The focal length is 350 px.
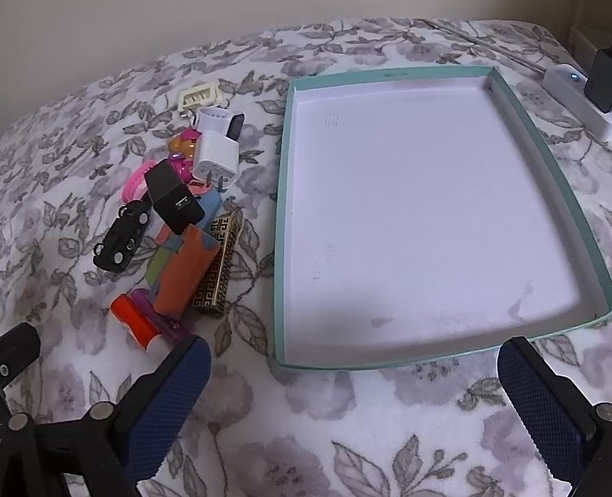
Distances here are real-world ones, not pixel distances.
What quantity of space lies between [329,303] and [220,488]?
0.500 feet

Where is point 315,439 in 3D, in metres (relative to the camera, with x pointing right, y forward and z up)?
(0.003, 0.195, -0.120)

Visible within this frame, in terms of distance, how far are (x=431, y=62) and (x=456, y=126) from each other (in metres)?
0.134

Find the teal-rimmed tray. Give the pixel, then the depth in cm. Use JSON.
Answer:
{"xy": [284, 233], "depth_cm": 24.9}

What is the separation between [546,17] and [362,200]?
1.802 ft

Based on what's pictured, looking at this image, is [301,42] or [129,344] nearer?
[129,344]

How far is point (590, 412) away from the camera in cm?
5.4

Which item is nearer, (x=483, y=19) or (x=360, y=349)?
(x=360, y=349)

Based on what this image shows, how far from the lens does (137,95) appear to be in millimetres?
478

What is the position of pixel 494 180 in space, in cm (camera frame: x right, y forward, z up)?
(16.1, 26.3, 5.9)

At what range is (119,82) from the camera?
53.5cm

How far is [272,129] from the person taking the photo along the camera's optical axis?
354 mm

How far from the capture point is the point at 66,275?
1.016 feet

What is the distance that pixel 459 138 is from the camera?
295 millimetres

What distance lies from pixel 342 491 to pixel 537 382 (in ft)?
0.514

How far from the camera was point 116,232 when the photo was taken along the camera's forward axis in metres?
0.288

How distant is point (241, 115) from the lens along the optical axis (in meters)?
0.343

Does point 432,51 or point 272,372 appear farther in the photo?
point 432,51
